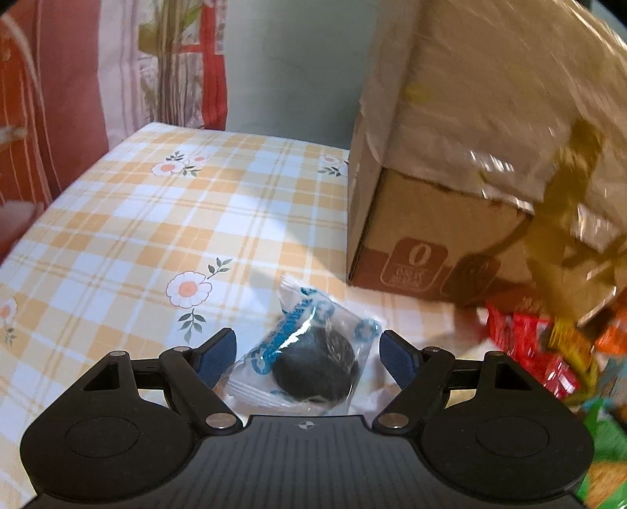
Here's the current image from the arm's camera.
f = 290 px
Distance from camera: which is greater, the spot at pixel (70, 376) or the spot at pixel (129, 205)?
spot at pixel (129, 205)

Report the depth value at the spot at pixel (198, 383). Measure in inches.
3.0

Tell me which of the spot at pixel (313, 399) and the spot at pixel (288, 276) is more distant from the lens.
spot at pixel (288, 276)

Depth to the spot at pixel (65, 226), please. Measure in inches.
8.0

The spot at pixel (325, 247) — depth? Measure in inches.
8.8

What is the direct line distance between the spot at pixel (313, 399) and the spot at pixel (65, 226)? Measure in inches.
10.3

